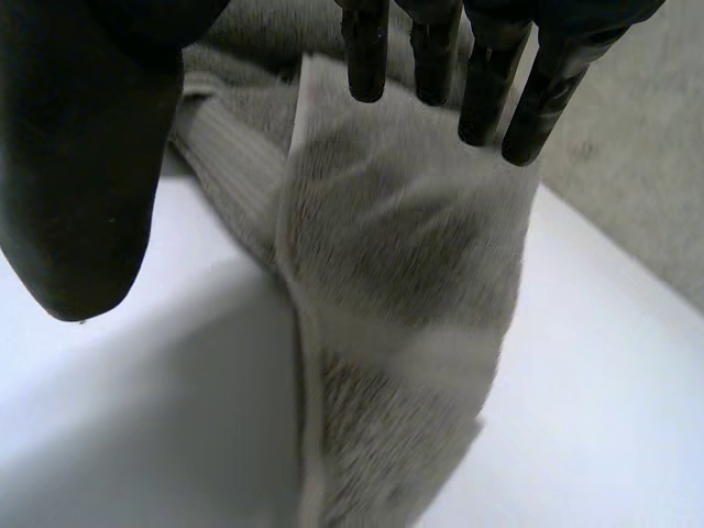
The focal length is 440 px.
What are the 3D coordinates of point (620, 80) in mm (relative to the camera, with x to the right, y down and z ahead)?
(363, -239, 570)

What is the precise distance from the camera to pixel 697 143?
0.543 m

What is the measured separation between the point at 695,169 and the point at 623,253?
13.4 centimetres

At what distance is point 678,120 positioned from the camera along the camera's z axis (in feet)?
1.797

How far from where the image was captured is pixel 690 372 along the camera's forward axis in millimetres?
404

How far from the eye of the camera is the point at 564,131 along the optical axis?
0.623 metres

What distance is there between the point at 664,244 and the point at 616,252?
0.066m

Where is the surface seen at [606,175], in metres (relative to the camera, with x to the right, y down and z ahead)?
(0.366, -0.121, 0.609)

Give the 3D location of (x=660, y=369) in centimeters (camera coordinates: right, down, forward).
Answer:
(27.4, 9.5, 37.6)

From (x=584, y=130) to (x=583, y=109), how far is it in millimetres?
29

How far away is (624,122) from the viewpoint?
581 mm

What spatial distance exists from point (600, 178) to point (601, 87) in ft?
0.406

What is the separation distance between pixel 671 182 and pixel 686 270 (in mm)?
123

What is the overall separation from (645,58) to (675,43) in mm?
32

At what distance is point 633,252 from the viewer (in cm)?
61.7

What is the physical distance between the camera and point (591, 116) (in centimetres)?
60.0

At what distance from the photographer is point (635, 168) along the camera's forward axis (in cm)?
58.8

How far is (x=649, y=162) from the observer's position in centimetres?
57.7
